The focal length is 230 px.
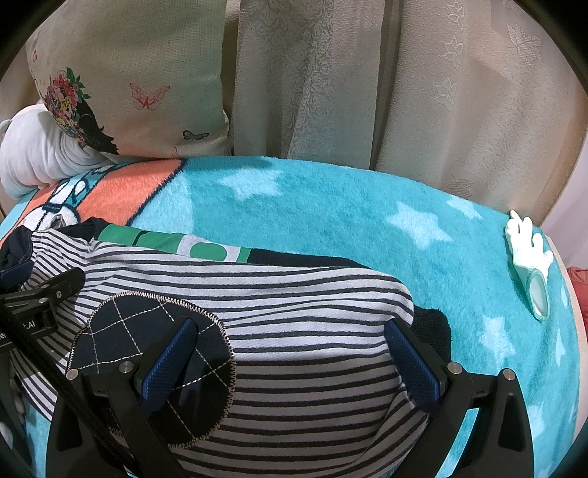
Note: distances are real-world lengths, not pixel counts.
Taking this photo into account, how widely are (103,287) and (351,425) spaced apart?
16.1 cm

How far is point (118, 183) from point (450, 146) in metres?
0.382

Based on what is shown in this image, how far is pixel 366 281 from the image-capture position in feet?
0.340

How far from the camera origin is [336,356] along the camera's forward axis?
0.091m

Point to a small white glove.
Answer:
(529,257)

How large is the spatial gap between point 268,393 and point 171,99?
0.765ft

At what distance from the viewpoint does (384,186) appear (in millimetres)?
194

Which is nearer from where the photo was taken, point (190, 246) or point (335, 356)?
point (335, 356)

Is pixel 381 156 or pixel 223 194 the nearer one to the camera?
pixel 223 194

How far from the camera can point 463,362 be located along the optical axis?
9.3cm

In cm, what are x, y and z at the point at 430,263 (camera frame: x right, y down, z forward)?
(10.1, 0.8, 14.1)

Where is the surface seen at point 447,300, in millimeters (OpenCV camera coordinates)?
(105, 32, 121)

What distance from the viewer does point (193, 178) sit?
0.625ft

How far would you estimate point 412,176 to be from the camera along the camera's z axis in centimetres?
22.7

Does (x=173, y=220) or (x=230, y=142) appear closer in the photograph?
(x=173, y=220)

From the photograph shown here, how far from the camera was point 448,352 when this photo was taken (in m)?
0.093

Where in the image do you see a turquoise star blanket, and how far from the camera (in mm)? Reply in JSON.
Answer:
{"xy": [331, 213], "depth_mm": 167}

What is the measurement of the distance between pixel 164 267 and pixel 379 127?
234 millimetres

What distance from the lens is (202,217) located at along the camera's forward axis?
0.530 ft
